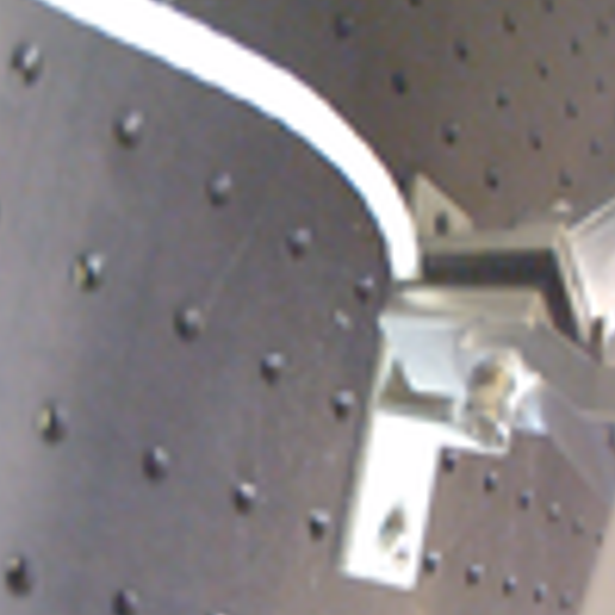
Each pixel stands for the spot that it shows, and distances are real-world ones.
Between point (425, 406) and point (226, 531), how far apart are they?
0.186 ft

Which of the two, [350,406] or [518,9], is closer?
[350,406]

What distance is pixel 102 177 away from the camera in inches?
5.20

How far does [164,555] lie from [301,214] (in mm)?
72

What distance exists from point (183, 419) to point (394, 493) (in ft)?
0.227

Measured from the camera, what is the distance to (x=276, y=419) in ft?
0.527

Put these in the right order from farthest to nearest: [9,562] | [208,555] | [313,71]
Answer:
1. [313,71]
2. [208,555]
3. [9,562]

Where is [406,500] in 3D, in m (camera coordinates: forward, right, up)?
(0.187, 0.029, -0.042)

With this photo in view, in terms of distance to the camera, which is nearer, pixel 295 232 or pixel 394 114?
pixel 295 232

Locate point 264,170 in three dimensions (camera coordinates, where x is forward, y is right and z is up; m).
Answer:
(0.159, -0.011, 0.025)

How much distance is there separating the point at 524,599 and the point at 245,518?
0.138 meters

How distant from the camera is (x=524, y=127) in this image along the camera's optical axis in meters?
0.237

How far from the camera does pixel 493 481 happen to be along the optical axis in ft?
0.728

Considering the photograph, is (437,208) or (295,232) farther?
(437,208)

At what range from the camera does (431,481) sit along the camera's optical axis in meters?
0.198

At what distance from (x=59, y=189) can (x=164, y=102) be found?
0.029 m

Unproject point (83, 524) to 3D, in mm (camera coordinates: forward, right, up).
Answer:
(128, -47, -34)

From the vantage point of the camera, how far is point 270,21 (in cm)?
16.1

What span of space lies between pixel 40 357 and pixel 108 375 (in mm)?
15

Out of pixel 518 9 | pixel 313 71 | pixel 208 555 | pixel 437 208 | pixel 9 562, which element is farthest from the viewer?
pixel 518 9

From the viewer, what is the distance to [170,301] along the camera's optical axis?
14.2 cm

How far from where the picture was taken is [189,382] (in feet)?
0.476

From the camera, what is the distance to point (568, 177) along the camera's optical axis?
26.0 cm
